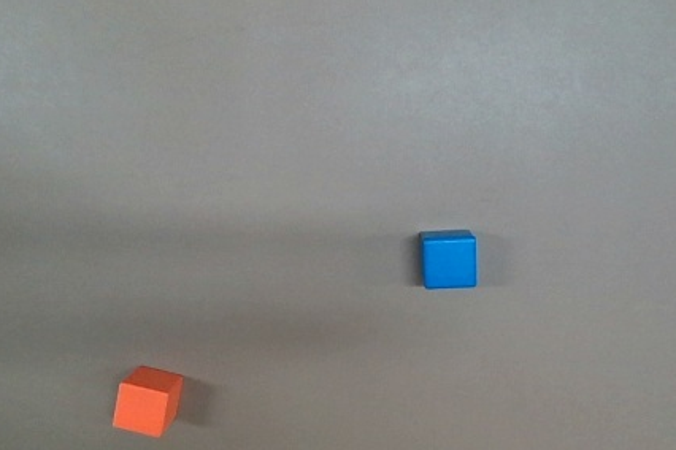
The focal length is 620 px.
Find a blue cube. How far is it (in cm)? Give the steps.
Location: (448, 257)
Opposite edges: (416, 259), (478, 259)
Apparent size = 478 - 416 = 62 px
True size ≈ 5.8 cm
Distance from the camera = focal length · true size / apparent size = 620 · 5.8 / 62 = 58.0 cm
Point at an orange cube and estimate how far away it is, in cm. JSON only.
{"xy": [148, 403], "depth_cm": 61.0}
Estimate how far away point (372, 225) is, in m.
0.62
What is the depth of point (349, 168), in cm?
60.9
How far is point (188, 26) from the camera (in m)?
0.58
